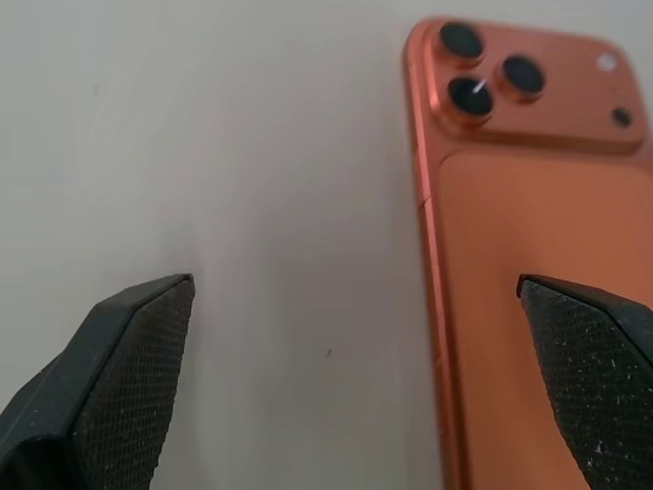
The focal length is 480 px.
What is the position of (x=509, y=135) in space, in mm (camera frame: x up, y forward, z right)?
(30, 131, 49)

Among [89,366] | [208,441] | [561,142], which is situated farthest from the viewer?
[561,142]

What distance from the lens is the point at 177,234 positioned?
0.114 meters

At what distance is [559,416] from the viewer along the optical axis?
87 mm

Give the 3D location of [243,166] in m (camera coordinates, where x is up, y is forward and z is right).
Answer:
(0.020, 0.124, -0.022)

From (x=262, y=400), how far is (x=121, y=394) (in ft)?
0.147

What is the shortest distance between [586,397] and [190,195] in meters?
0.093

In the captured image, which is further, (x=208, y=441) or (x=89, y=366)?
(x=208, y=441)

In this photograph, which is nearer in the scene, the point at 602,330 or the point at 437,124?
the point at 602,330

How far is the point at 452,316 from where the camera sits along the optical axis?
109mm

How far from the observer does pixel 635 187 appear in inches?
5.44

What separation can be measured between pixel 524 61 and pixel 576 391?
0.317 ft

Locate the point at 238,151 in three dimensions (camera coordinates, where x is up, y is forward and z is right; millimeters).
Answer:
(24, 125, -23)

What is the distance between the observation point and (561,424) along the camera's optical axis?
3.41 inches

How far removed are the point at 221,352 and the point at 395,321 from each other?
43mm

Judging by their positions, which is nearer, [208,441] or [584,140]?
[208,441]

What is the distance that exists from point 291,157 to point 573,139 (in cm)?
7.9

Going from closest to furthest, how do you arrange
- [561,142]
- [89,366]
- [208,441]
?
[89,366] < [208,441] < [561,142]

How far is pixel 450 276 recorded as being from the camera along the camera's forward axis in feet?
0.367

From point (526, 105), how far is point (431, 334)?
0.070m

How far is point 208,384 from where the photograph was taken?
10.4 cm

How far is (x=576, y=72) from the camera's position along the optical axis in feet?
0.470

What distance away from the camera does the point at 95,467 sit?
0.059 m
